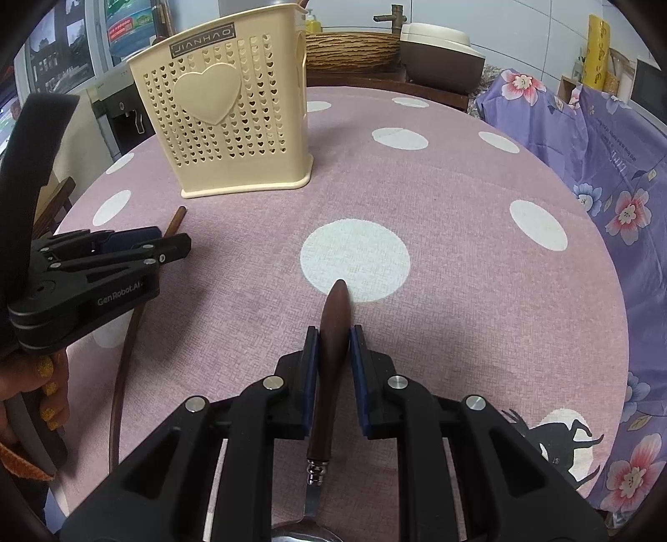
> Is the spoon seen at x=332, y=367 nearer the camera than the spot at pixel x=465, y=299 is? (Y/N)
Y
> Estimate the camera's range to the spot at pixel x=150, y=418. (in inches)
Close to 3.9 in.
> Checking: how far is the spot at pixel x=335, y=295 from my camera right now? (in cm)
It's roughly 13.8 cm from the lens.
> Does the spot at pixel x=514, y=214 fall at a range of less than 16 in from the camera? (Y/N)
Y
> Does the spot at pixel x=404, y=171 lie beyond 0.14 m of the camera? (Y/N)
Y
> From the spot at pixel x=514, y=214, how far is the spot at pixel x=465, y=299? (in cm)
Around 12.3 cm, point to point.
